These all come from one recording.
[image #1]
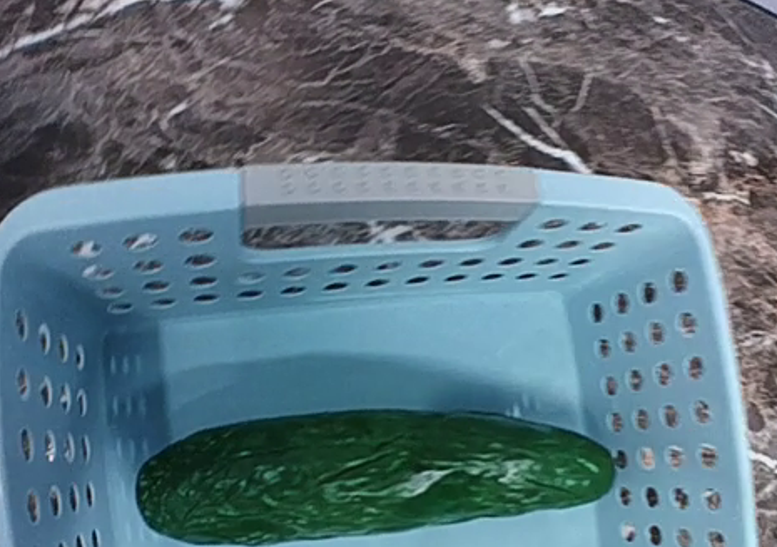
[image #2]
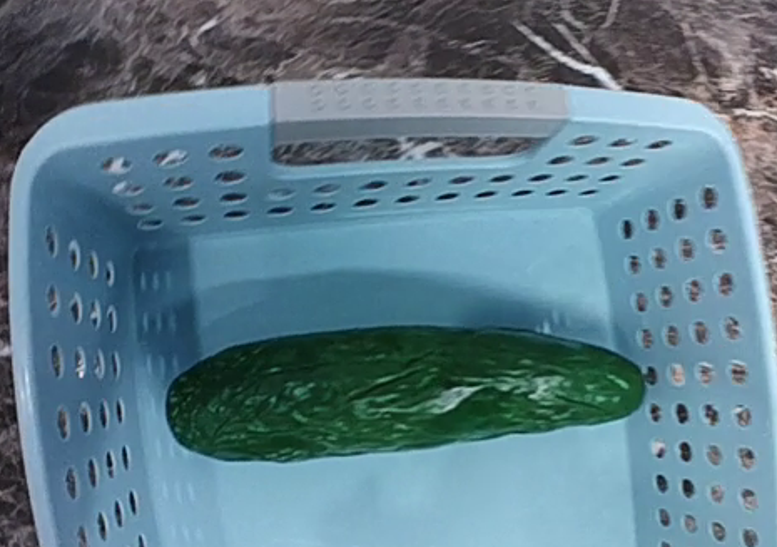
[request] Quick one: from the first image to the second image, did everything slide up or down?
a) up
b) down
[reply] a)
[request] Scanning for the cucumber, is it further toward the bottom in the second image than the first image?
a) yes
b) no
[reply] b)
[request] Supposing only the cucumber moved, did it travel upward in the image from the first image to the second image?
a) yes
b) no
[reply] a)
